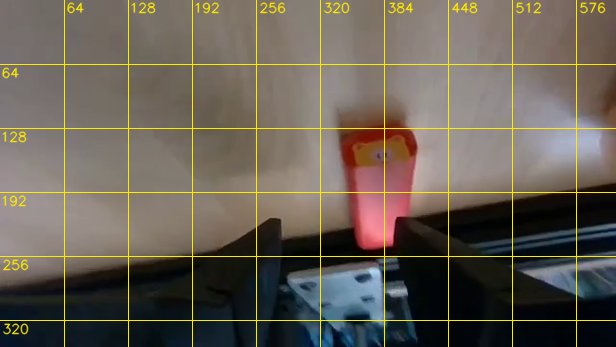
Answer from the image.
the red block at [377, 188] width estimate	2.2 centimetres
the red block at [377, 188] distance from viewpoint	10.9 centimetres
